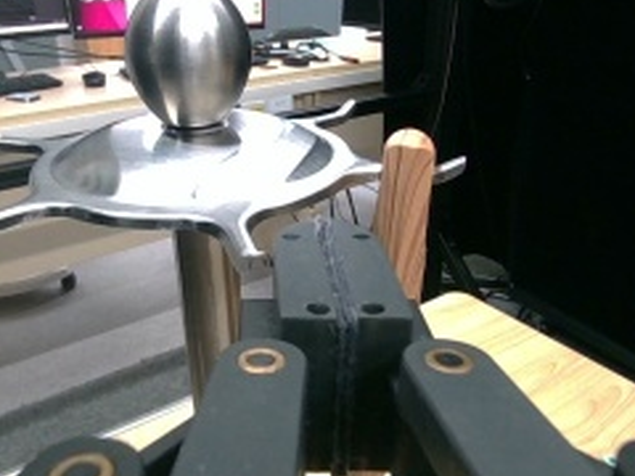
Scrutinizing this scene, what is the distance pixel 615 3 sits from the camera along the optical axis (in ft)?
4.482

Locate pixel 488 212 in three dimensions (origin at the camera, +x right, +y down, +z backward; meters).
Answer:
(0.525, -0.078, -1.844)

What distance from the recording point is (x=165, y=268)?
2044 millimetres

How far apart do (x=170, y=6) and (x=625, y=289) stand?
1633 mm

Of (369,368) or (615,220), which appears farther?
(615,220)

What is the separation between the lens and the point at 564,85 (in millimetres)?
1537

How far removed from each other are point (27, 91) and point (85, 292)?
29.02 inches

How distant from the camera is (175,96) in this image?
0.448 ft

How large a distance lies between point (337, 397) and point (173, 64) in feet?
0.288

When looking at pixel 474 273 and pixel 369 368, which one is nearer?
pixel 369 368

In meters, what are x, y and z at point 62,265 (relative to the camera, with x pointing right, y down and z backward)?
(-0.660, 0.072, -1.426)

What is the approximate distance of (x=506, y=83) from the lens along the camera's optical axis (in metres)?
1.643

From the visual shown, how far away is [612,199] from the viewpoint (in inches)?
59.22

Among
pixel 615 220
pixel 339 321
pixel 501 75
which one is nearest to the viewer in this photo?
pixel 339 321

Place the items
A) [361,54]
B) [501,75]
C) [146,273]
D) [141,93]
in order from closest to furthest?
[141,93] → [501,75] → [361,54] → [146,273]

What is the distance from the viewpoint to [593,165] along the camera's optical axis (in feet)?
4.994

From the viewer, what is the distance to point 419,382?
0.069 metres

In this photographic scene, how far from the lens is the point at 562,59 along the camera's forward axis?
1521 millimetres

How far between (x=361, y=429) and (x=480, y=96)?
170.0 centimetres

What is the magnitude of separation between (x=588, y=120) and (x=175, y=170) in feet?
5.150

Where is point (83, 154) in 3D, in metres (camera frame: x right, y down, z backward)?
(-0.060, -0.021, -0.142)

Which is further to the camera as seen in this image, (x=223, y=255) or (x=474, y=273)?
(x=474, y=273)

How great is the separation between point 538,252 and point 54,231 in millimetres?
1355
